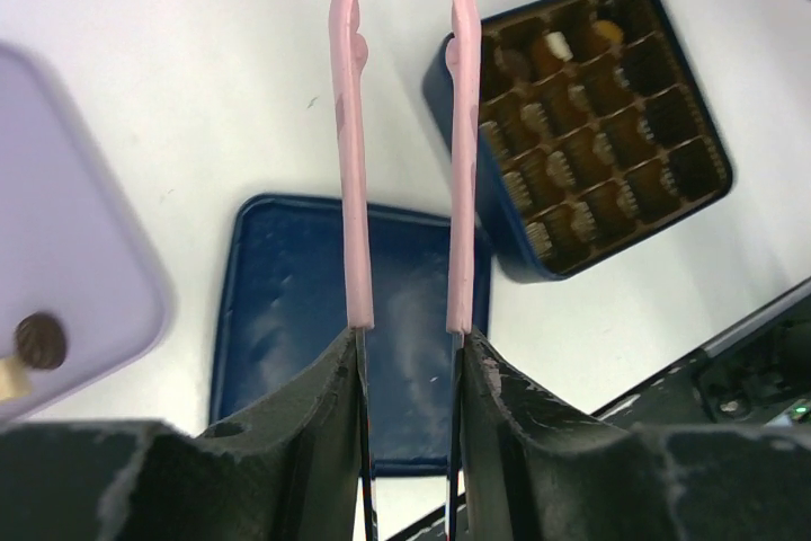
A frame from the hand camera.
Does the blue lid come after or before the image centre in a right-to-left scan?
after

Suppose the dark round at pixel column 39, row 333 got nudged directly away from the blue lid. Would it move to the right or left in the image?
left

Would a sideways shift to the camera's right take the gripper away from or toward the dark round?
away from

